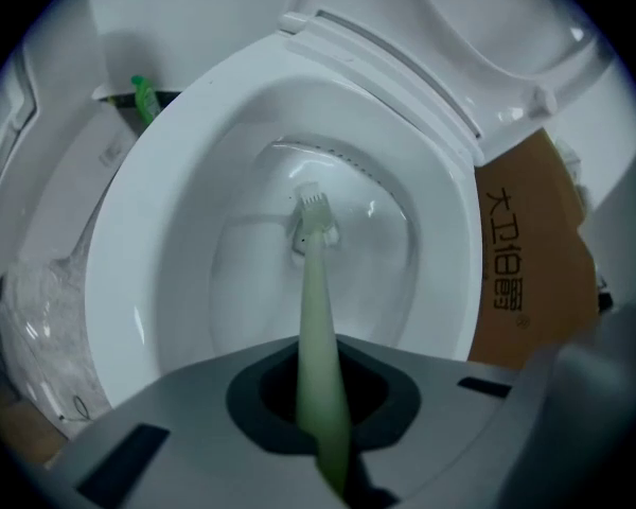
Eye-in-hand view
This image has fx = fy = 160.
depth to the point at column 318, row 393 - 6.3 centimeters
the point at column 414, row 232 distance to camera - 23.3 centimeters
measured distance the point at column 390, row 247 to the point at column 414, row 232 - 5.0 centimeters
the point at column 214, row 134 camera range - 7.0 centimeters
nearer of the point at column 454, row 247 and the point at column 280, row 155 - the point at column 454, row 247
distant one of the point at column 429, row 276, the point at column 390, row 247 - the point at column 390, row 247
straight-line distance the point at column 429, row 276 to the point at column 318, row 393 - 19.2 centimeters
